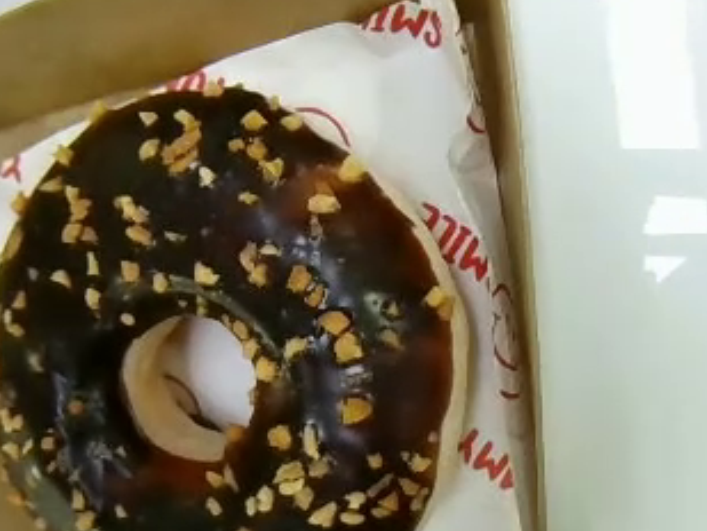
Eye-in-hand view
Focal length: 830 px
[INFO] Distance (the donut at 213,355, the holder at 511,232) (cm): 5.7
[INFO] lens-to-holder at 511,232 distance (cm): 13.2
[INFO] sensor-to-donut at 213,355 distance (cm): 14.7
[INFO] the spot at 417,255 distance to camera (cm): 12.0
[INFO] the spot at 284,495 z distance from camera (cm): 12.1
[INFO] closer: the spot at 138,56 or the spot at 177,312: spot at 177,312
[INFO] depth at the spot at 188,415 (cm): 14.7
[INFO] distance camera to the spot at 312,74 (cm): 14.3
